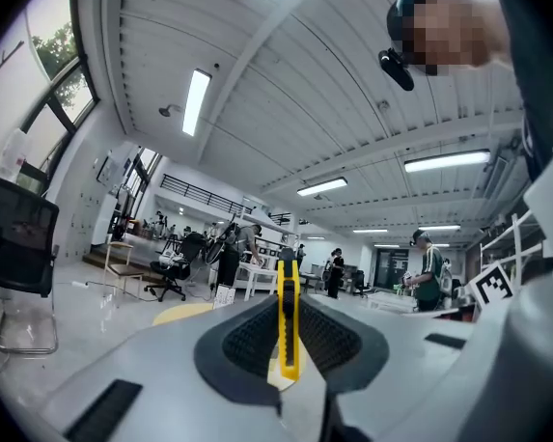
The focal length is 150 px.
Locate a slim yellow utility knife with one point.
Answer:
(287, 316)

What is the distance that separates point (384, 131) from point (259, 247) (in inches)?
138.32

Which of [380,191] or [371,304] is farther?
[380,191]

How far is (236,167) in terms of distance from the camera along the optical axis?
3608mm

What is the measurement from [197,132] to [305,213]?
400.1cm

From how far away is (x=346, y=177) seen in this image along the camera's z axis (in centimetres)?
287.6

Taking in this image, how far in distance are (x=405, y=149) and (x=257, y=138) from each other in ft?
8.23

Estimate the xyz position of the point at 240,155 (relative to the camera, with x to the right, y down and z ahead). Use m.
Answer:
(-0.804, -1.458, 3.082)

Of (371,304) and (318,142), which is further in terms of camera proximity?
(318,142)

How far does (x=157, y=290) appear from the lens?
2.02 meters

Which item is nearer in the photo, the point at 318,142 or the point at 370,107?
the point at 370,107

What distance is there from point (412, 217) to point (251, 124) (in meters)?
5.04

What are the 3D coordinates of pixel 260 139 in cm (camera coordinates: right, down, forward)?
(-30.8, -149.1, 247.2)

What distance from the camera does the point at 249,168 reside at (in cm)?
353.5

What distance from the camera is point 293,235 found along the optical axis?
4614 millimetres

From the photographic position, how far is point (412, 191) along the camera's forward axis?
8.151 ft

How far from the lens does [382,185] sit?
2718mm

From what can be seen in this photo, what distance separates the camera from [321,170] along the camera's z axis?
2628mm
